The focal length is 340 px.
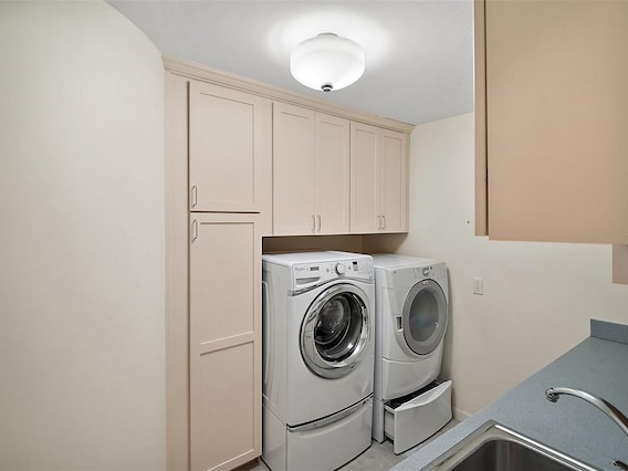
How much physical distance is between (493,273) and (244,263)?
1.79 metres

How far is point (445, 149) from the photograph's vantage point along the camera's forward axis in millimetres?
2728

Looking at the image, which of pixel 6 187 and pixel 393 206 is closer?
pixel 6 187

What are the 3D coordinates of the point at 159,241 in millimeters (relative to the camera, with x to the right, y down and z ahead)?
(-722, 28, 1584)

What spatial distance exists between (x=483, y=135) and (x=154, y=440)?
184 cm

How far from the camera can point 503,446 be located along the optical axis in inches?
35.9

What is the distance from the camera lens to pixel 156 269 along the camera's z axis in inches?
61.6

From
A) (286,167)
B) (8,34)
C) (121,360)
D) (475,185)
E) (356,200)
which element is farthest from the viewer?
(356,200)

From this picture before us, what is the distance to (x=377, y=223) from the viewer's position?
2.76 metres

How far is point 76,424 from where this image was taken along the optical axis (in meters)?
1.27

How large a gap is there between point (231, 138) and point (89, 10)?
32.9 inches

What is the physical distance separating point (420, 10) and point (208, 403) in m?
2.15

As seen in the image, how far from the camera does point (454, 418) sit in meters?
2.65

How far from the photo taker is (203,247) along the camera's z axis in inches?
73.0

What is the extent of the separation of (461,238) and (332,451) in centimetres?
176

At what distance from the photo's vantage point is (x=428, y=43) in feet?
5.11

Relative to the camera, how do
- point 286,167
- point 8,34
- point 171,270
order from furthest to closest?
point 286,167 → point 171,270 → point 8,34

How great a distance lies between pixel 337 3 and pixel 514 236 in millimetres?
1155

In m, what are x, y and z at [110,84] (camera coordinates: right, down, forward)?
(-0.81, -0.60, 1.34)

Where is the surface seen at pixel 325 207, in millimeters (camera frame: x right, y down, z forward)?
(82, -201, 2424)

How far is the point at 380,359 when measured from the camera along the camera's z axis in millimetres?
2332

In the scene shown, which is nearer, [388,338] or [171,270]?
[171,270]

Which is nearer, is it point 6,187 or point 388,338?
point 6,187
